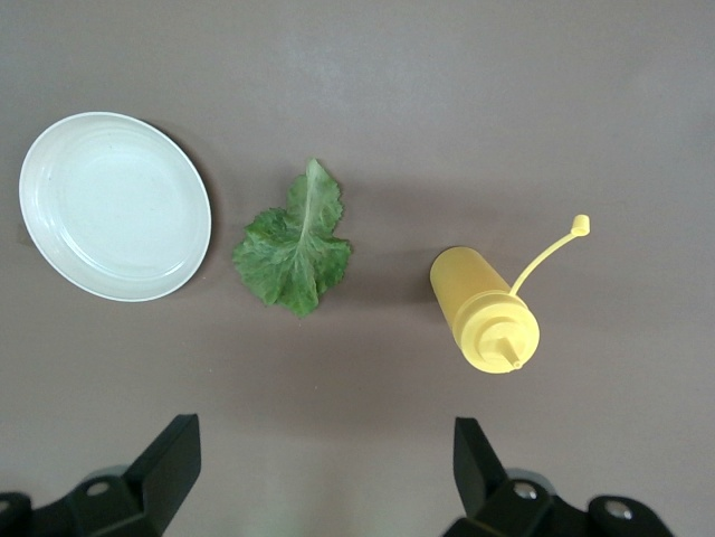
<question>If you cropped inward from the right edge of this photo, which would be cut off first, the yellow bottle near [495, 329] or the leaf?</question>
<answer>the yellow bottle</answer>
<question>To shift a zoomed-in viewing window from the leaf over to the yellow bottle near [495, 329], would the window move right or left?</question>
<answer>right</answer>
